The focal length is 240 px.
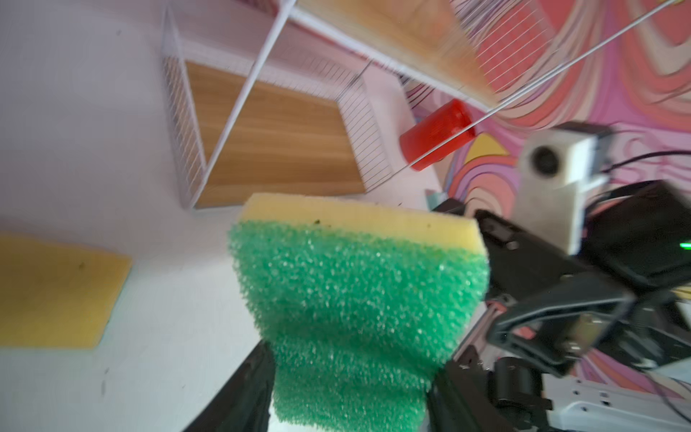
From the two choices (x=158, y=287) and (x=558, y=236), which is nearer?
(x=558, y=236)

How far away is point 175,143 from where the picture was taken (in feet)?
0.931

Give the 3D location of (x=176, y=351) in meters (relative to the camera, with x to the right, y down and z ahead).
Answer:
(-0.160, 0.123, 0.226)

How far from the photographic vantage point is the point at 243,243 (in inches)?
2.51

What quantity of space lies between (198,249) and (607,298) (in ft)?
1.107

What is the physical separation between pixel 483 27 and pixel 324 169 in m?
0.618

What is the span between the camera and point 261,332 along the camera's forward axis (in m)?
0.080

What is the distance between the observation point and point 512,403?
0.369 metres

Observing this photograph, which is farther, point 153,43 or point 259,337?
point 153,43

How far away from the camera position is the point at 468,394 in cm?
6.5

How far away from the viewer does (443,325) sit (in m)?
0.068

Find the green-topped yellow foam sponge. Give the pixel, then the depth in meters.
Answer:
[355,298], 0.067 meters

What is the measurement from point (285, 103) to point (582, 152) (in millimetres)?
378

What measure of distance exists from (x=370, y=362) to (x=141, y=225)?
0.268 m

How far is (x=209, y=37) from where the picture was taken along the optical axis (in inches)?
14.26

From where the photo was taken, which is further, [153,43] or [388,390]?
[153,43]

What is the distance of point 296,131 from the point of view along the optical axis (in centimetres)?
39.6

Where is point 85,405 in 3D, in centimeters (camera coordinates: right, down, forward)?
(-20.0, 13.8, 18.4)
